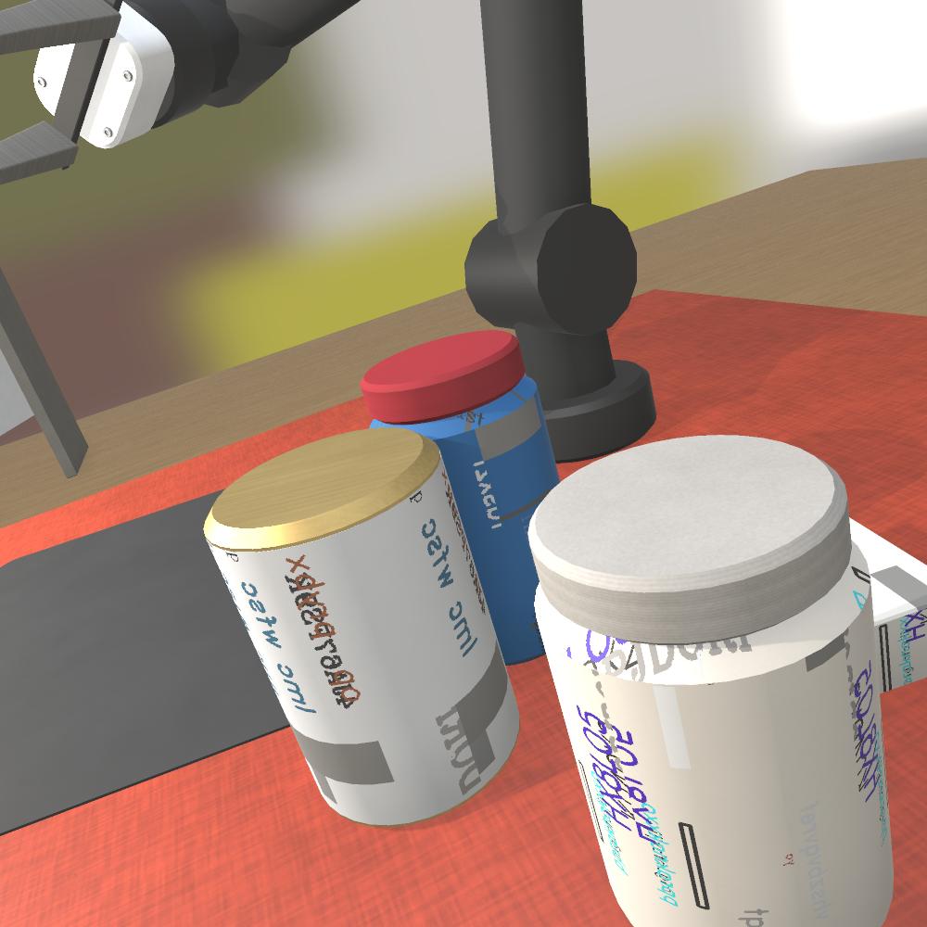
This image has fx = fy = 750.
- estimated depth of the jar at (x=719, y=682): 13.3 centimetres.
- the point at (x=673, y=608) to the can at (x=370, y=622) straight line: 9.9 centimetres.
- 3D distance between the point at (x=438, y=748) and the jar at (x=719, y=682): 11.6 centimetres.
- farther from viewpoint the point at (x=260, y=25) vs the point at (x=417, y=789): The point at (x=260, y=25).
